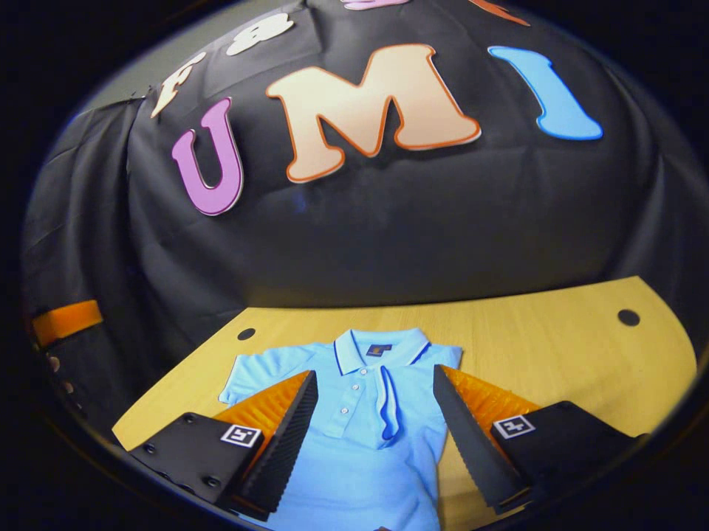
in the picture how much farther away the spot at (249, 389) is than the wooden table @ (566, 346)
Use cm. Looks like 10.1 centimetres.
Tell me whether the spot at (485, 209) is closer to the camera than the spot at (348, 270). yep
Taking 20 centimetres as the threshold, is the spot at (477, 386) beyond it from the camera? nope
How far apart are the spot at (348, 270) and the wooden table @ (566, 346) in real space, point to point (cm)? Roughly 45.2 centimetres.
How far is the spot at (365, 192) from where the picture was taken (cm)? About 40.1 centimetres.
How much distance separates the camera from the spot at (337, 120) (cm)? It's 34.5 centimetres away.
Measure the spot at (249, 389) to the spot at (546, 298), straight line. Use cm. approx 60.7 centimetres
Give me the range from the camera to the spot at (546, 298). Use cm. Maybe 35.9 centimetres.
